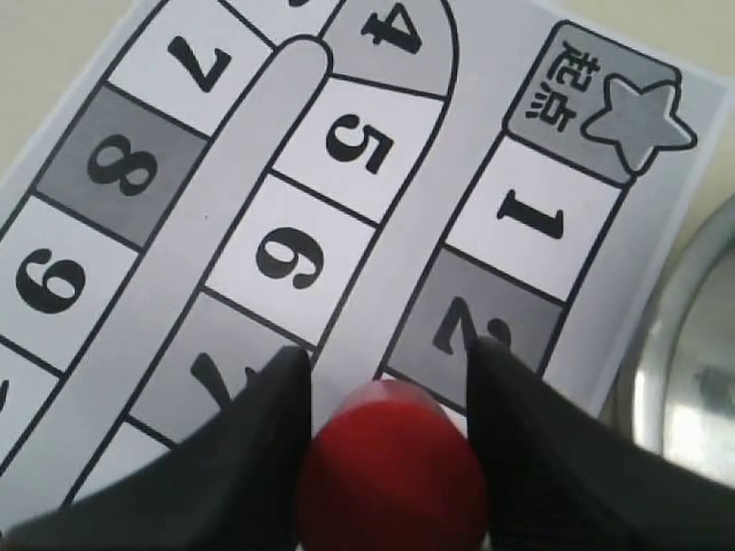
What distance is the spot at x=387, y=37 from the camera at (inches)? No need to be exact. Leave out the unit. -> 8
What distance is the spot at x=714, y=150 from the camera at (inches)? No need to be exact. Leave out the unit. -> 8
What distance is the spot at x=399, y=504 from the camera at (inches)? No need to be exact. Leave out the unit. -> 4
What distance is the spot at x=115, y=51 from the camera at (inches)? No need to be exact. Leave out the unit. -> 8
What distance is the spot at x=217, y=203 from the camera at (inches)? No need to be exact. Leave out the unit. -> 8
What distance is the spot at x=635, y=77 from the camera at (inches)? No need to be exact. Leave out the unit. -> 8
